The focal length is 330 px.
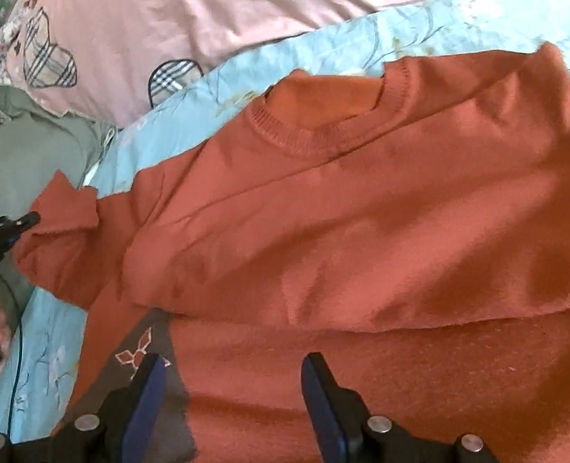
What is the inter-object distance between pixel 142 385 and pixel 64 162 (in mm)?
622

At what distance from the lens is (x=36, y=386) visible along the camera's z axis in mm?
297

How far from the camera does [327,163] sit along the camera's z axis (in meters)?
0.28

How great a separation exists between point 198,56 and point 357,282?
436mm

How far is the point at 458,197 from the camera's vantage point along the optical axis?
20.2 centimetres

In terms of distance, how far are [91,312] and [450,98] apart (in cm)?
39.9

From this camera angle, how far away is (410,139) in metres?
0.24

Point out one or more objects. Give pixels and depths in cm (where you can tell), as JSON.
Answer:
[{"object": "pink pillow", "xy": [181, 4], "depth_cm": 37.4}, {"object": "light blue sheet", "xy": [438, 25]}, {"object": "orange shirt", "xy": [369, 255], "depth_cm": 21.3}]

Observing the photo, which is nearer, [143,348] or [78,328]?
[143,348]

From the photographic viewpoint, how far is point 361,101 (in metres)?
0.27

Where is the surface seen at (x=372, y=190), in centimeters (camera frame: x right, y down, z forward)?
(6.8, -3.2, 24.6)

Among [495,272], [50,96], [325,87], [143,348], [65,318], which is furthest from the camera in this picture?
[50,96]

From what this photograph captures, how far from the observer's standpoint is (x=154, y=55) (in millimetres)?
457

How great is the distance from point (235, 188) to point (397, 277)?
18.3 cm

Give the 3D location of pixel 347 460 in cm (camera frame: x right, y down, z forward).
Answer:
(1.7, 5.4, 6.5)

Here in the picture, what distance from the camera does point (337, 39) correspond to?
35.8 centimetres

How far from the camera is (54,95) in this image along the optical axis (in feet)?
1.79
